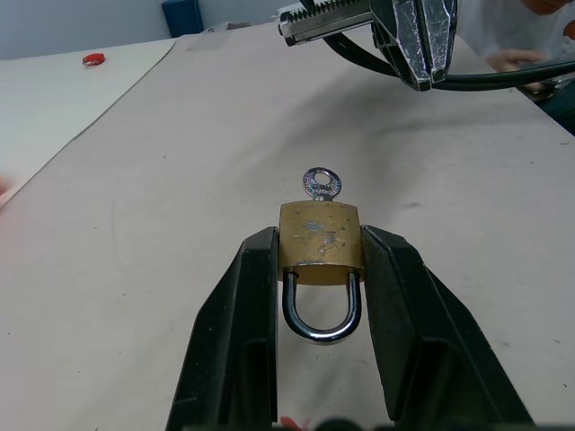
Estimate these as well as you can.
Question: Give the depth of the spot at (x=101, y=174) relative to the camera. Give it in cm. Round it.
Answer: 26cm

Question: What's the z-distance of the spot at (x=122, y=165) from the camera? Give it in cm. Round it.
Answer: 27cm

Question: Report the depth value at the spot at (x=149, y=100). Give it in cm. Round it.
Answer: 37cm

